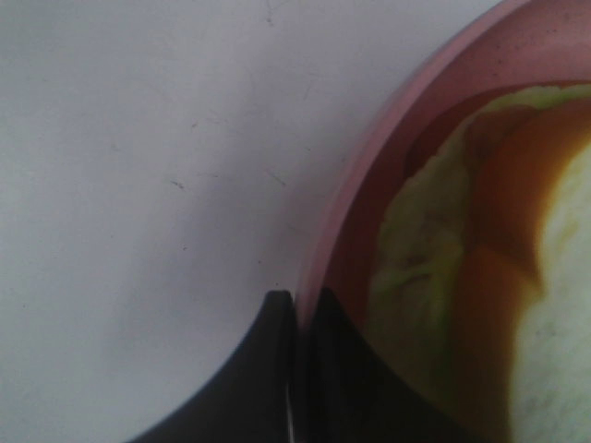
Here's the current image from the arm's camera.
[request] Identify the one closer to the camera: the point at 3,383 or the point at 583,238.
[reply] The point at 583,238.
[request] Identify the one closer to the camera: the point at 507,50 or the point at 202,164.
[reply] The point at 507,50.
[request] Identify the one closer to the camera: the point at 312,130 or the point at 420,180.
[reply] The point at 420,180.
